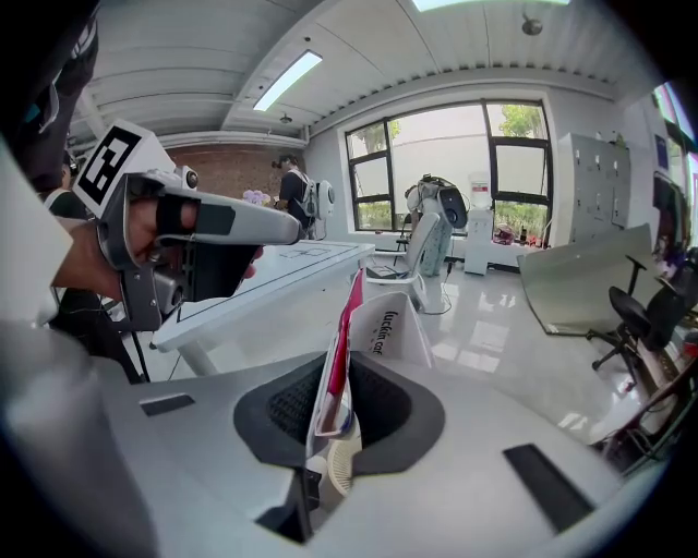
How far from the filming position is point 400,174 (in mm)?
2641

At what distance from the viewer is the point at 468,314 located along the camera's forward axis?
48.85 inches

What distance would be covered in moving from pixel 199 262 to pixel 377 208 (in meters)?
3.426

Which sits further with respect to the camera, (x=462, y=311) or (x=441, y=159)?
(x=441, y=159)

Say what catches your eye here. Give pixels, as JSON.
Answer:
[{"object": "package", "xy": [375, 324]}]

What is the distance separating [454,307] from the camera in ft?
4.461

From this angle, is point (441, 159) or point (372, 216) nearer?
point (441, 159)

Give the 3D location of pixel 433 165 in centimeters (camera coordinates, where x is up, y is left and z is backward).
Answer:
(178.9, -143.2, -224.8)

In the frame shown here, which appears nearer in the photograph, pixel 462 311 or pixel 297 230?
pixel 297 230

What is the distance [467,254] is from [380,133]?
8.678ft

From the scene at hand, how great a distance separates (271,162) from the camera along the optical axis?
9.480ft

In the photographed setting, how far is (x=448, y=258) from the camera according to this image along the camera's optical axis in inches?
93.47

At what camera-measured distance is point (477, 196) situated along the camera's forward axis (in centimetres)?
159.7

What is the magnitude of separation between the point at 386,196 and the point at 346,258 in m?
3.009

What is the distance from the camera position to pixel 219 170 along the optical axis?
2.206 metres

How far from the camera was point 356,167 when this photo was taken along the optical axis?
3.128 m

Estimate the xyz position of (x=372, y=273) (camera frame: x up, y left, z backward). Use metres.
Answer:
(0.000, -0.181, -1.159)

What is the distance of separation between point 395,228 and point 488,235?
168.8 cm
